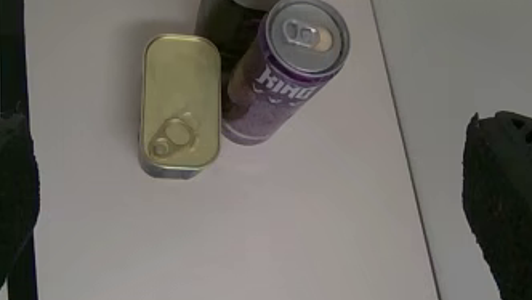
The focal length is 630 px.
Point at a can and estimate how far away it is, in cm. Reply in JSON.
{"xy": [297, 53], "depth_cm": 37.5}
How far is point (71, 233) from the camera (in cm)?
44.1
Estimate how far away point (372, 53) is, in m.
0.577
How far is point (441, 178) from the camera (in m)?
0.511
